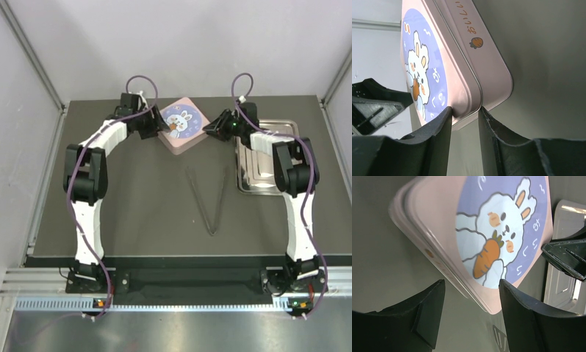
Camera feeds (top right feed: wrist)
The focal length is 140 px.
What is the distance between the camera and the box located at [458, 47] in cm? Leave out the unit.
13.5
How far to the left or right of where the gripper is pointing is the box located at [458, 47] in cm?
0.6 left
